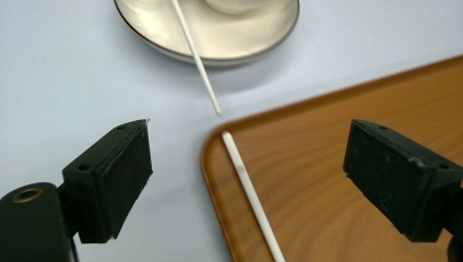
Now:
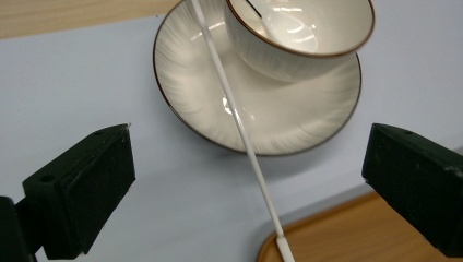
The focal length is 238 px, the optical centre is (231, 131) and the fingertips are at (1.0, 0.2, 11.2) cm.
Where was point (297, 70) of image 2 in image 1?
out of view
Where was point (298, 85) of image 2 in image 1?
[248, 20]
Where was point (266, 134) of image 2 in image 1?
[217, 55]
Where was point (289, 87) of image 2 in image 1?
[240, 22]
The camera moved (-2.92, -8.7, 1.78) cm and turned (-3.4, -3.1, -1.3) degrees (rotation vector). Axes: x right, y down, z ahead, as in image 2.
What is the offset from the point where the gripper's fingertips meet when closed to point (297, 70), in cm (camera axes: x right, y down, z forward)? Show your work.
Match in image 1: out of view, so can't triangulate
Depth: about 17.1 cm
Right of the camera = (x - centre x) * depth / focal length = (297 - 231) * 17.1 / 238 = 4.7 cm
Down from the camera = (y - centre y) * depth / focal length = (70 - 131) * 17.1 / 238 = -4.4 cm
Offset = (right, down, depth) - fingertips = (4.7, -4.4, 17.1) - (1.0, 0.2, 11.2) = (3.7, -4.6, 5.9) cm
Between the fingers? no
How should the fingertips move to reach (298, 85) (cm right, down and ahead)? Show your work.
Match in image 1: (248, 20)
Lens distortion: small
Without the rotation = (248, 20) rotated by (3.4, 3.1, 1.3) degrees = (265, 2)
Shift in y = 2 - 85 = -83 px
Pixels from centre = 2 - 131 = -129 px
Depth = (focal length * move down - pixels from centre * move ahead) / shift = (238 * (-8.7) - (-129) * 1.78) / (-83) = (-2070.6 - (-229.62)) / (-83) = -1840.98 / (-83) = 22.2 cm
Right of the camera = (x - centre x) * depth / focal length = (298 - 231) * 22.2 / 238 = 6.2 cm
Down from the camera = (y - centre y) * depth / focal length = (85 - 131) * 22.2 / 238 = -4.3 cm
Offset = (right, down, depth) - fingertips = (6.2, -4.3, 22.2) - (1.0, 0.2, 11.2) = (5.2, -4.5, 11.0) cm
Between the fingers? no
